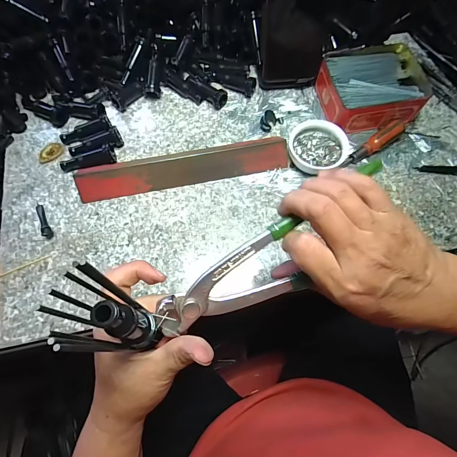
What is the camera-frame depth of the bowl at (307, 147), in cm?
39.0
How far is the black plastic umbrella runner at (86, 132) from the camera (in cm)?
40.0
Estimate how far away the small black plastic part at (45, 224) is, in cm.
35.8
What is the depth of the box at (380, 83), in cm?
41.3
